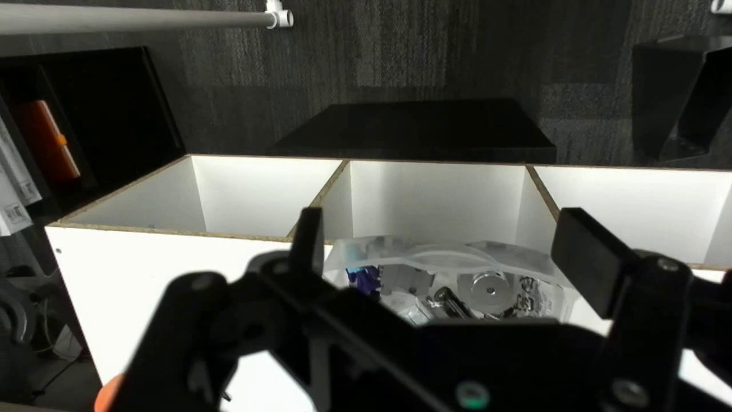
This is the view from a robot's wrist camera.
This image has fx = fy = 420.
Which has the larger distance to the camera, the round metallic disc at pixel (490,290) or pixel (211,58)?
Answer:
Pixel (211,58)
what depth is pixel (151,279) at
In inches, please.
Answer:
19.2in
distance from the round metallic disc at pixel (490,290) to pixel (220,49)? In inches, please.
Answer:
46.1in
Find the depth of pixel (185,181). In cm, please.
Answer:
69.0cm
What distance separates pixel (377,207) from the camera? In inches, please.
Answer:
26.7in
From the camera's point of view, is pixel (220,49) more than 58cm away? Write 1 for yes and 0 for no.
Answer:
1
